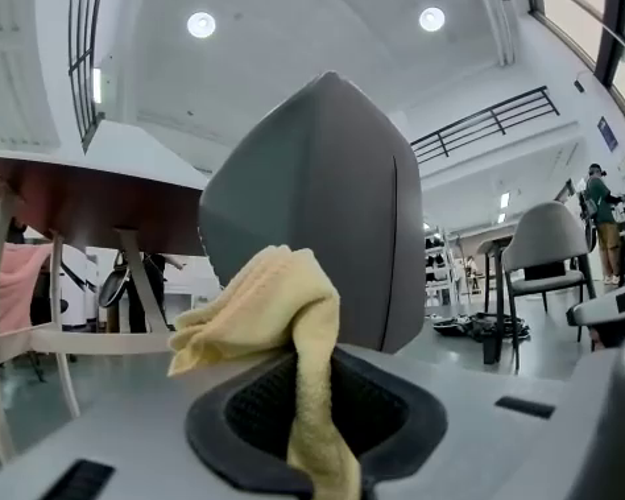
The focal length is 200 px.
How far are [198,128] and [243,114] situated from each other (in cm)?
173.2

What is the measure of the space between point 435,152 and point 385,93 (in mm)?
2465

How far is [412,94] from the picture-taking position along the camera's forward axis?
4304mm

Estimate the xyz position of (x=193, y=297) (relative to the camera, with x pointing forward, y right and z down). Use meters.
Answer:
(2.911, -1.933, 0.773)

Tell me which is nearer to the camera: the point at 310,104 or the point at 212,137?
the point at 310,104

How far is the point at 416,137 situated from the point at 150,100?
7.69 meters

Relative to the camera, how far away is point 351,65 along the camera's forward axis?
4.14 m

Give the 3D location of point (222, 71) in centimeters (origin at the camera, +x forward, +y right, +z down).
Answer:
(394.3, -237.2, -470.9)

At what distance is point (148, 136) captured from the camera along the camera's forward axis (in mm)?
2945

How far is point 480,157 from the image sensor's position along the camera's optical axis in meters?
3.09

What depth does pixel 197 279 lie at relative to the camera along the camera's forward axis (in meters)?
3.21

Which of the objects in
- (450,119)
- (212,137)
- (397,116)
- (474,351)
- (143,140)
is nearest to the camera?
(474,351)

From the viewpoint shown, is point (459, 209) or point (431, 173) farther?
point (459, 209)

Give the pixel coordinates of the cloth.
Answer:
(285,339)

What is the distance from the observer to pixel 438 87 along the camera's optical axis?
3819mm

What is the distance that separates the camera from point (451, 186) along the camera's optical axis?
384.9 centimetres

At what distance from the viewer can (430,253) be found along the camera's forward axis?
423.1cm

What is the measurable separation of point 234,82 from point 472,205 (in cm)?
774.7
